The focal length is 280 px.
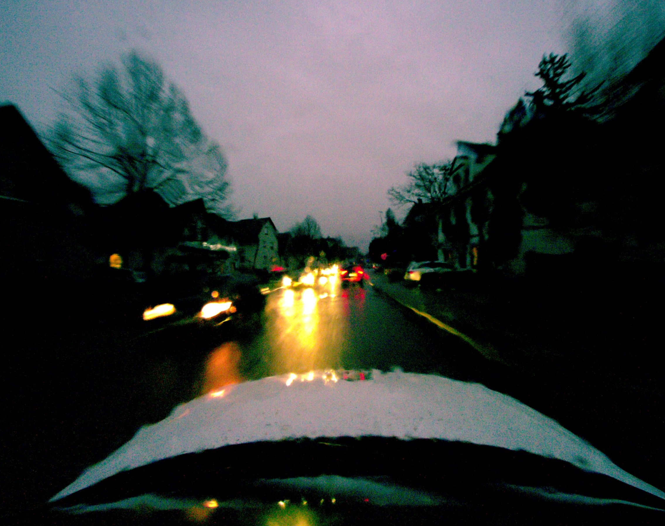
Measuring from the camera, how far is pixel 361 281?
21039 millimetres

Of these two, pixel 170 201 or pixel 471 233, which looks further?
pixel 471 233

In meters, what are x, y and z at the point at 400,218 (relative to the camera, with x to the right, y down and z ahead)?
(8.56, -5.43, 35.03)

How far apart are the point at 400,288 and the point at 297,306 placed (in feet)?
28.7

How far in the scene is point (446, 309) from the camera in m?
8.34

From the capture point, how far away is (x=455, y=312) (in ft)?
25.2

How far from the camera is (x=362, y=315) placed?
28.2ft

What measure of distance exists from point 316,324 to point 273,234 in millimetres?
49908

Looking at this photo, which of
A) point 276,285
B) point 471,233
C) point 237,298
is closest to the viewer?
point 237,298

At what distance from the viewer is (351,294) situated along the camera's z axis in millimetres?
21023

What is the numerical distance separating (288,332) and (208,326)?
191 cm

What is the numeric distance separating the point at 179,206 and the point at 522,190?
17.8 m

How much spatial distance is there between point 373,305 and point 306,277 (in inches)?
448

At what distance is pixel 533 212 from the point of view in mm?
15508

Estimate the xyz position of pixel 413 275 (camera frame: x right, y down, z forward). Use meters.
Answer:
(5.24, 0.84, 18.12)

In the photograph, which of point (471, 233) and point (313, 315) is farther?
point (471, 233)

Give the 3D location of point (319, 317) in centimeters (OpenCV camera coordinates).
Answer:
(-39, 161, 850)

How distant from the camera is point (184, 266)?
26.8 metres

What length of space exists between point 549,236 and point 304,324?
612 inches

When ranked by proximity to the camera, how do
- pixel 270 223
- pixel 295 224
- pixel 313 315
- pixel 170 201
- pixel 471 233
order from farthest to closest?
pixel 270 223 → pixel 295 224 → pixel 471 233 → pixel 170 201 → pixel 313 315

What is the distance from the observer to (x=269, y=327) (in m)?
7.30

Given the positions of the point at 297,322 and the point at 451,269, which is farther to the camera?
the point at 451,269

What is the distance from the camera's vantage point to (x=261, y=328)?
7332 millimetres
